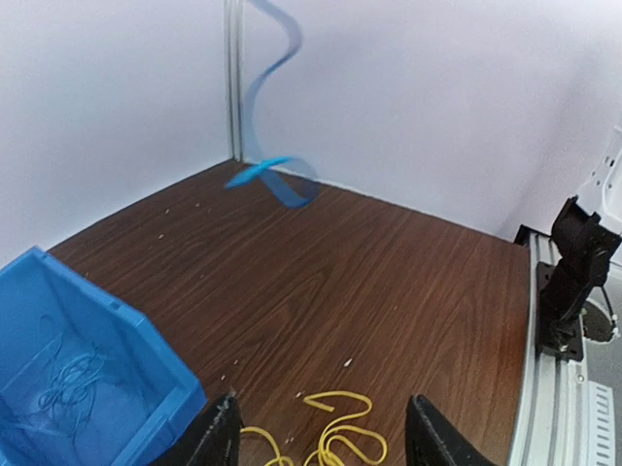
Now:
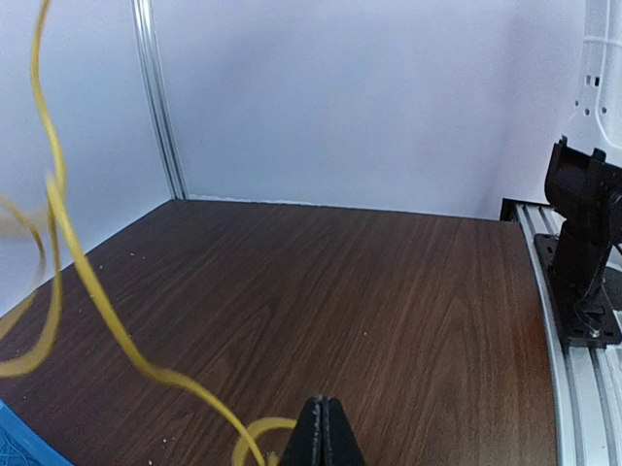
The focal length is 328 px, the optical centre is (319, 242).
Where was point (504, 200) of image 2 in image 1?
[522, 226]
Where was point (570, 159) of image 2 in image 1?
[575, 213]
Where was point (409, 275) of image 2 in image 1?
[434, 271]
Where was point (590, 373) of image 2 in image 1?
[552, 375]
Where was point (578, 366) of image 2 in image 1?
[544, 368]
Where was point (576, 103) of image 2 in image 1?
[593, 173]
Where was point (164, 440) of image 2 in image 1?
[236, 361]
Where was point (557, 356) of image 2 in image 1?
[530, 357]
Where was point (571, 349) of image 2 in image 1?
[542, 354]
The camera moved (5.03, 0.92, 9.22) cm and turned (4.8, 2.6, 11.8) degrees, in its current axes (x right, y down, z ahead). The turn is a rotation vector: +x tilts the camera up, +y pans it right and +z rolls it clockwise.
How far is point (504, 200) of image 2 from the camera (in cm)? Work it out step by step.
Match in image 1: (522, 226)
Lens distortion: too large to triangulate
Depth by eye ≈ 48.5 cm
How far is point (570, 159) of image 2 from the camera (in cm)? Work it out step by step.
Match in image 1: (575, 213)
Lens distortion: too large to triangulate
Depth by eye ≈ 23.7 cm
